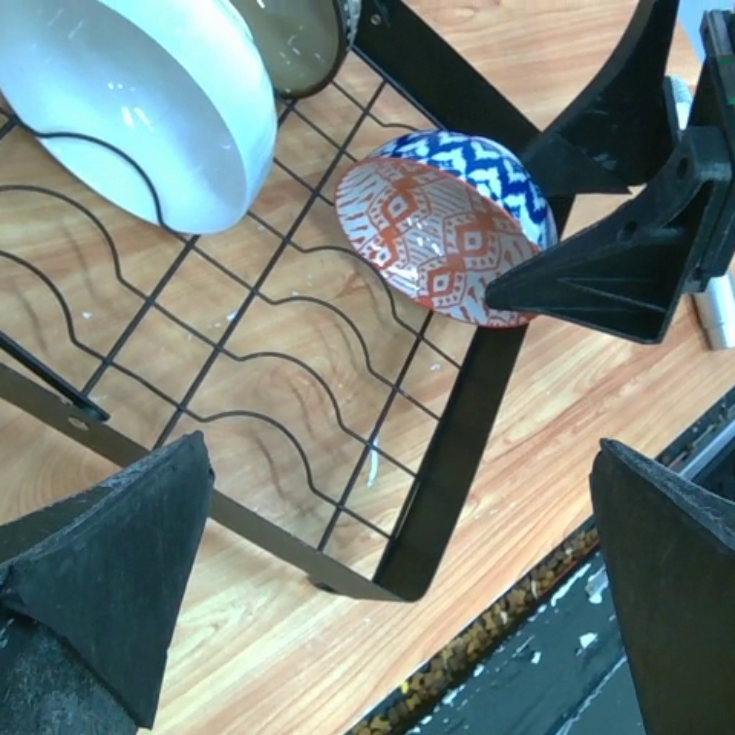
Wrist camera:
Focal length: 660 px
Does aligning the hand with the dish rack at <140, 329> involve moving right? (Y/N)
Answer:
N
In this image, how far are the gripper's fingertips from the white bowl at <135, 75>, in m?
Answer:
Distance is 0.234 meters.
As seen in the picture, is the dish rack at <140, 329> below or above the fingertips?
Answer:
In the picture, the dish rack at <140, 329> is above the fingertips.
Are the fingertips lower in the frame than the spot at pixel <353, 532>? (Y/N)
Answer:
N.
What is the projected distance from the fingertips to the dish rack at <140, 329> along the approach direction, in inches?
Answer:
Approx. 5.3 inches.
